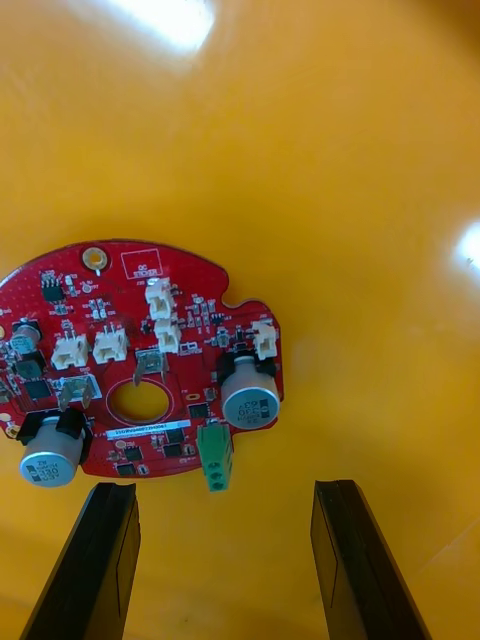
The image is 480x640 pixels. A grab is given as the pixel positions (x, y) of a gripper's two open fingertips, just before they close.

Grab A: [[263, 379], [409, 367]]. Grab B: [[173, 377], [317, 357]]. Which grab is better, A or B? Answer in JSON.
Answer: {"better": "B", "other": "finger_hits_object"}

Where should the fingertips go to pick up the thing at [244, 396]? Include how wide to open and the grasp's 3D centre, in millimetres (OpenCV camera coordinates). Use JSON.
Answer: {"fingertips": [[148, 392], [348, 346]], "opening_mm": 61, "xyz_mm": [5, 18, 116]}

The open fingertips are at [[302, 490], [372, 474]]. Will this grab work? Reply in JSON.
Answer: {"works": false, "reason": "misses"}

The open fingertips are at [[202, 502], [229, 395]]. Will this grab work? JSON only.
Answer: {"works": false, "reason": "blocked"}

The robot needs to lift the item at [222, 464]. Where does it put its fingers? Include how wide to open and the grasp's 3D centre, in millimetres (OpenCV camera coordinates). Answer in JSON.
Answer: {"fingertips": [[169, 454], [262, 443]], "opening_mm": 32, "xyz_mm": [-5, 47, 133]}

